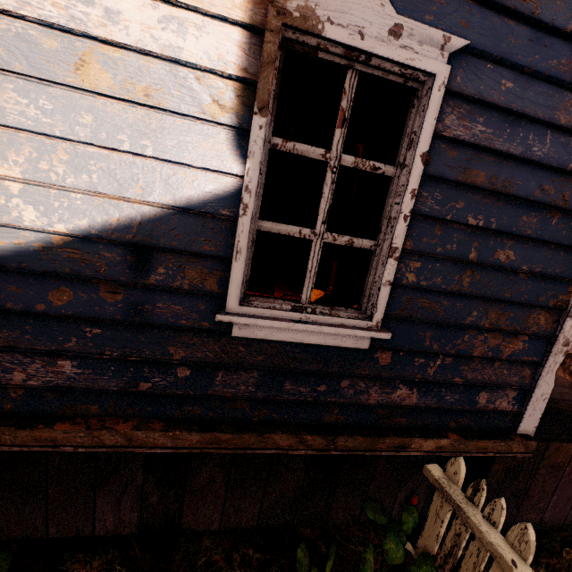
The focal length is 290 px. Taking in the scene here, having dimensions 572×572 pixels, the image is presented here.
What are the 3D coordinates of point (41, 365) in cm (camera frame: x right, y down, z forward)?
(-131, 43, 153)

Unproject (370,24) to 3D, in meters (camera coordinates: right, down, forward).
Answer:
(0.40, -1.24, 1.36)

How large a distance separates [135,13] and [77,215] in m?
0.92

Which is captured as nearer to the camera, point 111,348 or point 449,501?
point 111,348

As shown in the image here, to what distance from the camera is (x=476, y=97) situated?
155cm

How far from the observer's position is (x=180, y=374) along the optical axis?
168 cm

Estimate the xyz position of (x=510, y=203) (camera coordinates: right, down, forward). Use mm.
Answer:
(1390, -511, 1769)

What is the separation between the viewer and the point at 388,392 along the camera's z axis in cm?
197

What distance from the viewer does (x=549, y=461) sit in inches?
95.6

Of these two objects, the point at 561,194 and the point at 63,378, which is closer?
the point at 63,378

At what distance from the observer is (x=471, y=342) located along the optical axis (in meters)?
1.98

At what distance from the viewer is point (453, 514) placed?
2.58 meters

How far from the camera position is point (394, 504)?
242 cm

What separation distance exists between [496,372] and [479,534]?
1.01 meters

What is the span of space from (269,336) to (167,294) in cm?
61

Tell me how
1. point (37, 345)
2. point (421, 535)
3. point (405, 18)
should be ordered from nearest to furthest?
1. point (405, 18)
2. point (37, 345)
3. point (421, 535)

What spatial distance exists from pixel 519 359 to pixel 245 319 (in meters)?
2.03

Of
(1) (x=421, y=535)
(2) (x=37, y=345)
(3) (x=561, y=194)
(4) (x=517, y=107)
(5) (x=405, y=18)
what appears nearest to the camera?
(5) (x=405, y=18)

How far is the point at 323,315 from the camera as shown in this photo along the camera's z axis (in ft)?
5.54

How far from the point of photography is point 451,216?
1706 mm

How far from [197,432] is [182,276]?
0.92m

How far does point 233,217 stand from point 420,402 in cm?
179
